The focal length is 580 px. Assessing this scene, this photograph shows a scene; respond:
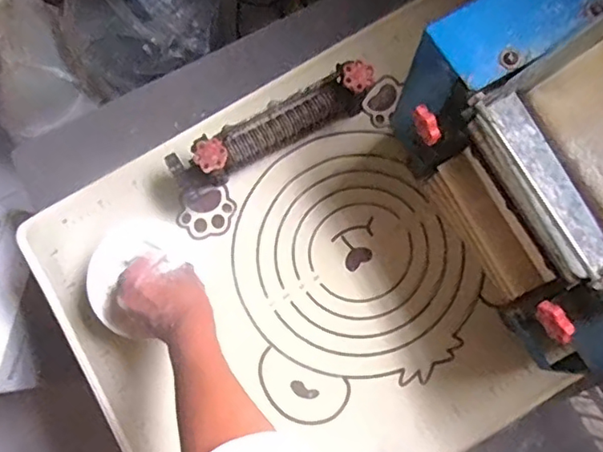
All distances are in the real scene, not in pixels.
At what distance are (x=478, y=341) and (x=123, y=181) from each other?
466 millimetres

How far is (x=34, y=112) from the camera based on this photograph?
107.9 cm

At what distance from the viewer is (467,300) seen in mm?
679

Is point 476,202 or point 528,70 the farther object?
point 476,202

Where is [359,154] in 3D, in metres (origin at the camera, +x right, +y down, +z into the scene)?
(0.072, -0.089, 0.716)

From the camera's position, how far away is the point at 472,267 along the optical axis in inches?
26.88

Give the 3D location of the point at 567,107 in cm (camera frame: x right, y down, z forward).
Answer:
(22.9, -10.2, 49.7)

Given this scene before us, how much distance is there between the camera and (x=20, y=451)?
147.3cm

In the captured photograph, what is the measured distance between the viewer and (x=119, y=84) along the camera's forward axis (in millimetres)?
1031

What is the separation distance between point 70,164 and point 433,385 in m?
0.542

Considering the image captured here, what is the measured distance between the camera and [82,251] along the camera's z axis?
69.0cm

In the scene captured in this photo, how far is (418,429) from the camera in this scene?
0.640 meters

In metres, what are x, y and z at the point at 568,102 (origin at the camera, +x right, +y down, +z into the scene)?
(0.231, -0.107, 0.496)

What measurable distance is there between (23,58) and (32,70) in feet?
0.104

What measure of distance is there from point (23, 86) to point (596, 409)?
41.01 inches

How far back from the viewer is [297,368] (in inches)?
26.24

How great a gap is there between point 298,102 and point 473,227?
0.810 feet

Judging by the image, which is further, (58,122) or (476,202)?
(58,122)

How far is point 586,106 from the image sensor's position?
1.614ft

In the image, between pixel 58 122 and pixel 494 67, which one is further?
pixel 58 122

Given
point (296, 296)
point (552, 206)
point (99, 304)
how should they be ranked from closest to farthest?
1. point (552, 206)
2. point (99, 304)
3. point (296, 296)

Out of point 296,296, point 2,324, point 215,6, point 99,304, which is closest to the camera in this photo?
point 99,304

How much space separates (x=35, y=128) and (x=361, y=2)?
0.673 m
